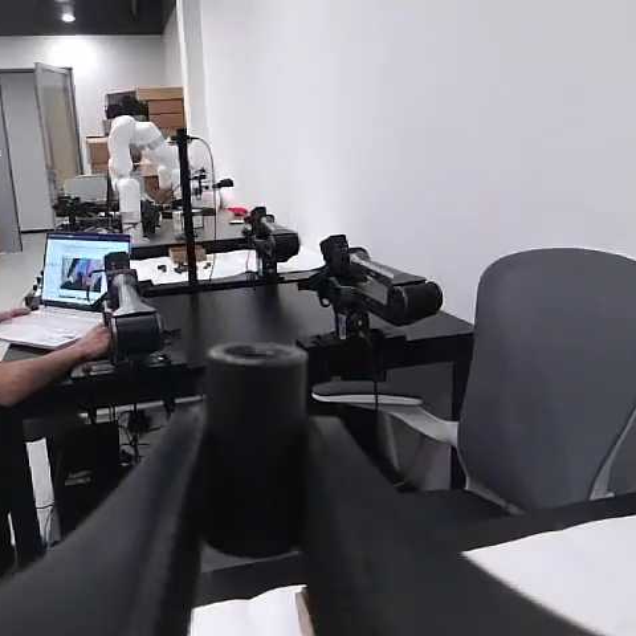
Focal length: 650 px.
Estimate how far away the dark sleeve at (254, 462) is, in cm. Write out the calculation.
Physical span: about 3.6 cm
Edge pixels: (253, 557), (256, 343)
Span in the image = sqrt((256 - 253)^2 + (557 - 343)^2) = 214 px
Depth = focal length * physical span / span in the image = 650 * 3.6 / 214 = 10.9 cm
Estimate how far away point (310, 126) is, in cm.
258.2
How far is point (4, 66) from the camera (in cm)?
655.1
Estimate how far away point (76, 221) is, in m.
3.285
